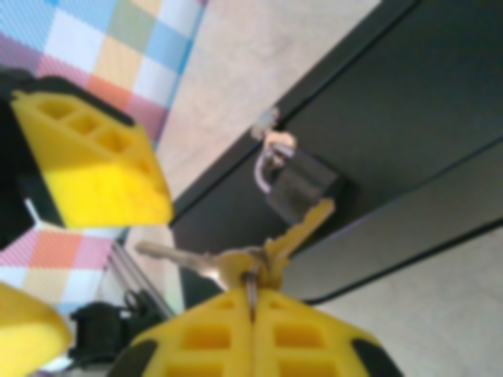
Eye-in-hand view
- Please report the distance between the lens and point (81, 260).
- In this image, the depth of point (81, 260) is roughly 0.731 metres.
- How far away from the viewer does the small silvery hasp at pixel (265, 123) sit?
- From the viewpoint of this photo, the small silvery hasp at pixel (265, 123) is 0.178 metres away.
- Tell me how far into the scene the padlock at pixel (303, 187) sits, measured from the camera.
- From the lens, the padlock at pixel (303, 187) is about 0.139 metres away.
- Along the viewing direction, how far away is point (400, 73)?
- From the viewpoint of this photo, point (400, 73) is 0.131 metres away.
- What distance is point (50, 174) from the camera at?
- Point (50, 174) is at a depth of 0.116 metres.
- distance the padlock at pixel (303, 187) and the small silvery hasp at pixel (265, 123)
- Measured in 3D, the distance from the padlock at pixel (303, 187) to the small silvery hasp at pixel (265, 123) is 0.055 metres.
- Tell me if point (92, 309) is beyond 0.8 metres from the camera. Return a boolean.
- False
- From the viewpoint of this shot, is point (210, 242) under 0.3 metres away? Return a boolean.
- True
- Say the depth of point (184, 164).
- Seen from the camera, point (184, 164) lies at a depth of 0.600 metres.
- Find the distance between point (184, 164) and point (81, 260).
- Point (81, 260) lies at a distance from point (184, 164) of about 0.375 metres.
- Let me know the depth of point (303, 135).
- The camera is separated from point (303, 135) by 0.162 metres.
